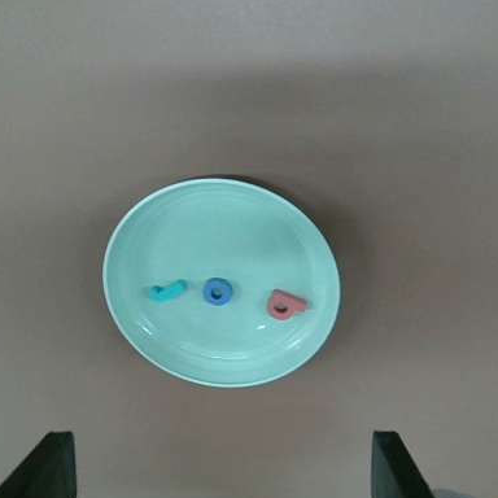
Euclidean distance to the green plate at (130, 324) from fingertips: 29.7 cm.
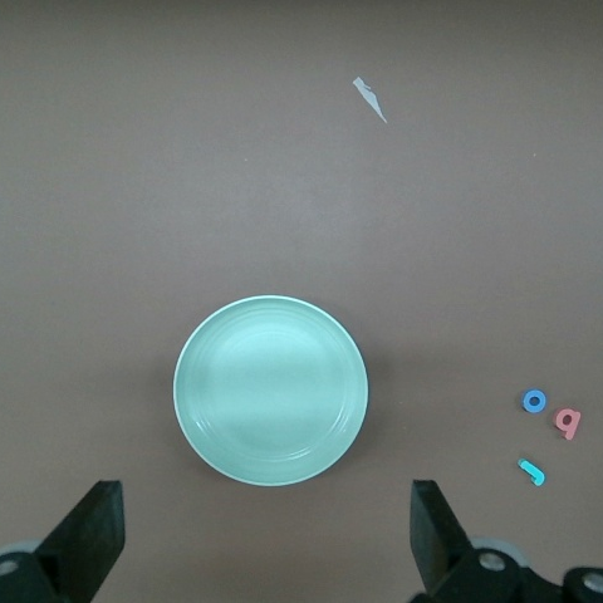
Euclidean distance to the green plate at (270, 391) from fingertips: 35.3 cm.
